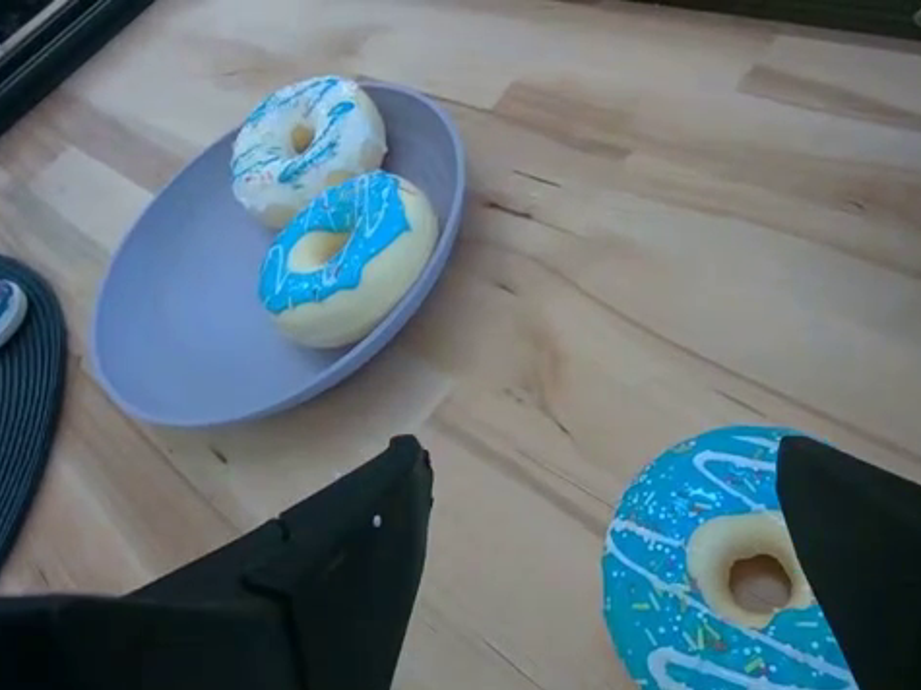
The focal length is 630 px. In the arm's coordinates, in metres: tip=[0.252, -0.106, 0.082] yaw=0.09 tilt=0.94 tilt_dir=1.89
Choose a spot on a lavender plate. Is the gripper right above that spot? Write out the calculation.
Lavender plate: at (156, 340)
Where the gripper would land: (661, 554)
Gap right in the image ≈ -0.232 m
Gap up in the image ≈ 0.119 m
Image right, in the arm's axes = (cos(yaw), sin(yaw)) = (cos(0.09), sin(0.09)) = (0.996, 0.090)
Image up, in the arm's axes = (-sin(yaw), cos(yaw)) = (-0.090, 0.996)
Move = gap right * image right + gap up * image up = -0.232 * (0.996, 0.090) + 0.119 * (-0.090, 0.996) = (-0.242, 0.098) m
New position = tip + move = (0.252, -0.106) + (-0.242, 0.098) = (0.010, -0.008) m
Distance to move = sqrt((-0.242)^2 + 0.098^2) = 0.261 m
Lined up (within 0.02 m)? 0.261 >= 0.02, so no
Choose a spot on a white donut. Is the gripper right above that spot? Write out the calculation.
White donut: at (313, 132)
Where the gripper would land: (661, 554)
Gap right in the image ≈ -0.149 m
Gap up in the image ≈ 0.208 m
Image right, in the arm's axes = (cos(yaw), sin(yaw)) = (cos(0.09), sin(0.09)) = (0.996, 0.090)
Image up, in the arm's axes = (-sin(yaw), cos(yaw)) = (-0.090, 0.996)
Move = gap right * image right + gap up * image up = -0.149 * (0.996, 0.090) + 0.208 * (-0.090, 0.996) = (-0.167, 0.194) m
New position = tip + move = (0.252, -0.106) + (-0.167, 0.194) = (0.085, 0.088) m
Distance to move = sqrt((-0.167)^2 + 0.194^2) = 0.256 m
Lined up (within 0.02 m)? 0.256 >= 0.02, so no
